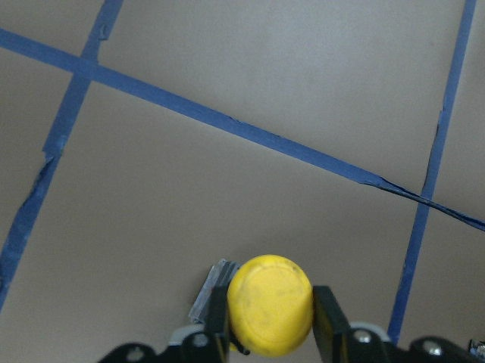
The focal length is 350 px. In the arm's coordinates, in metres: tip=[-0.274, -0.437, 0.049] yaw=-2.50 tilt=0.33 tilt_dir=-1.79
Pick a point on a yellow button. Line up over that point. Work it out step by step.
Yellow button: at (270, 296)
Going straight down, the gripper lands at: (269, 308)
Gap right in the picture ≈ -0.004 m
Gap up in the picture ≈ 0.008 m
Picture right, in the arm's axes = (cos(yaw), sin(yaw)) = (cos(-2.50), sin(-2.50)) = (-0.801, -0.598)
Picture up, in the arm's axes = (-sin(yaw), cos(yaw)) = (0.598, -0.801)
Move = gap right × picture right + gap up × picture up = -0.004 × (-0.801, -0.598) + 0.008 × (0.598, -0.801) = (0.008, -0.004) m
Goal = tip + move = (-0.274, -0.437) + (0.008, -0.004) = (-0.266, -0.441) m
Length of the move = √(0.008² + (-0.004)²) = 0.009 m
Lined up before the move (within 0.02 m)? 0.009 < 0.02, so yes
